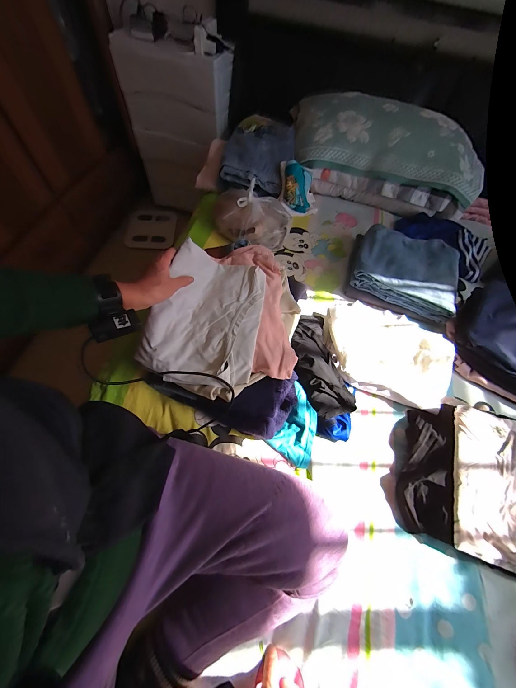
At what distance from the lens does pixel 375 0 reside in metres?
0.98

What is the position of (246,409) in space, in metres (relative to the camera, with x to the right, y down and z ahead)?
(-0.022, 0.132, 0.514)

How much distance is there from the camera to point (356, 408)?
593 millimetres

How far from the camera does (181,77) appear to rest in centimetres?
105.7

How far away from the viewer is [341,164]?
36.65 inches

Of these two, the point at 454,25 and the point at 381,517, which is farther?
the point at 454,25

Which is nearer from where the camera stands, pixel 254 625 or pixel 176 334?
pixel 254 625

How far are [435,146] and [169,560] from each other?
1.37m

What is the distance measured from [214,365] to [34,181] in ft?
4.35

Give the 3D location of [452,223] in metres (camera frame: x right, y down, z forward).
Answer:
(0.737, -0.456, 0.960)

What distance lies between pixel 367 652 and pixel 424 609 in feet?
0.40

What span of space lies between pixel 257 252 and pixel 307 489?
19.83 inches

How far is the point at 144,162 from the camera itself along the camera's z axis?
1430mm

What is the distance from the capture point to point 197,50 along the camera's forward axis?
3.363ft

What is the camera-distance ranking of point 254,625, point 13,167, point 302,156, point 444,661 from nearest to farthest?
point 254,625
point 444,661
point 302,156
point 13,167

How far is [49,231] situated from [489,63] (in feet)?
6.65

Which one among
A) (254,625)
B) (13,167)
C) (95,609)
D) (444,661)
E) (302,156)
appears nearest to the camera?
(95,609)

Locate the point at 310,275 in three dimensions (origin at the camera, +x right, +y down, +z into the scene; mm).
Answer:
(172, -222, 826)

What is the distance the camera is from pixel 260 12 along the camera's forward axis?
1.02 metres

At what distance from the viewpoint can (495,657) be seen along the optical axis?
16.18 inches

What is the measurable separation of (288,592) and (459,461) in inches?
15.87

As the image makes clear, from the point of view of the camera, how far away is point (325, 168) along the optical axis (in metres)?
0.94
